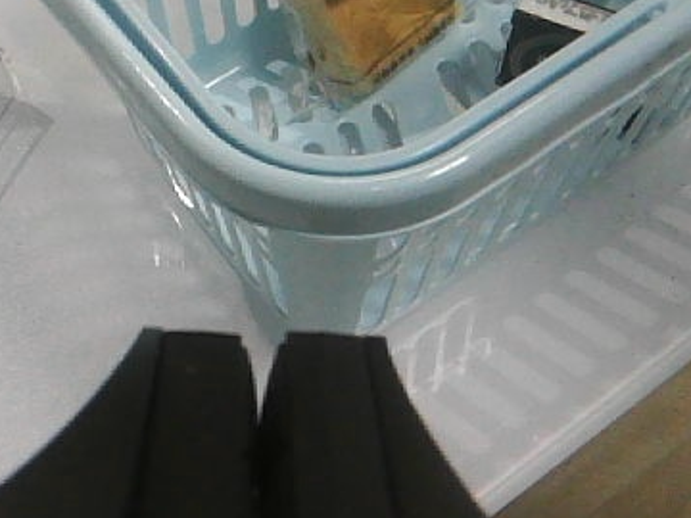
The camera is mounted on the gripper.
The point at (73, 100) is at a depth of 48.7cm.
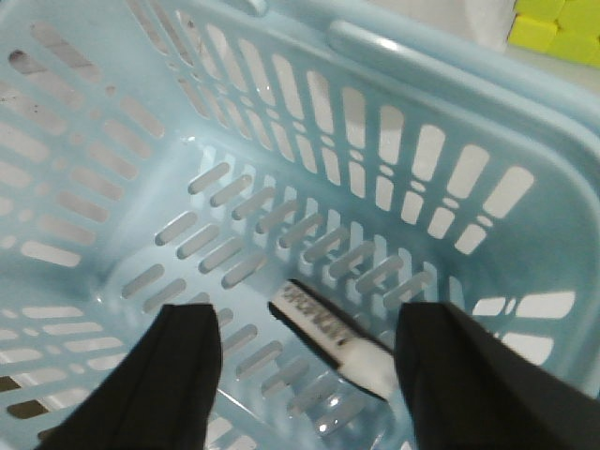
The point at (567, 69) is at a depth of 34.4cm.
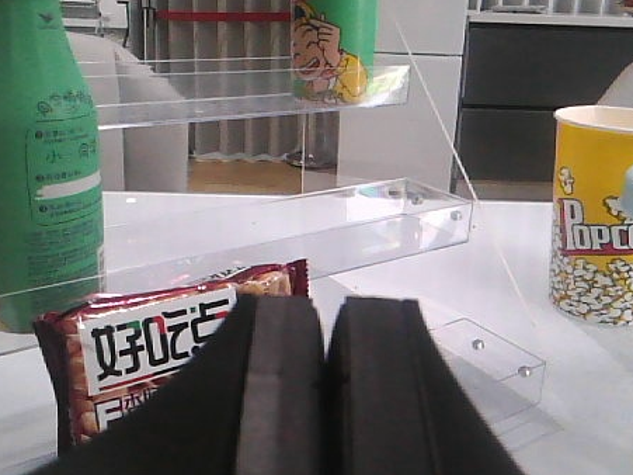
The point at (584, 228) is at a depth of 58.5cm.
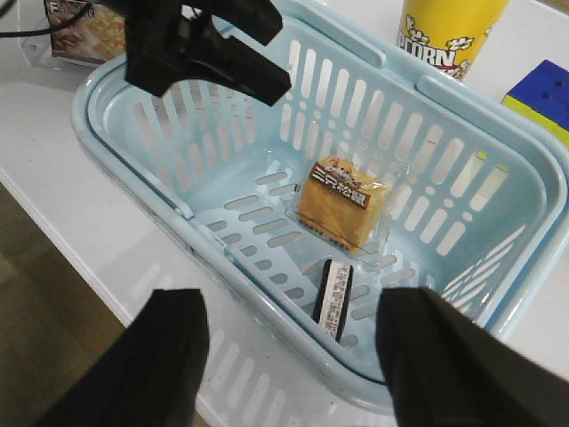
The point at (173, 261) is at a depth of 44.7cm.
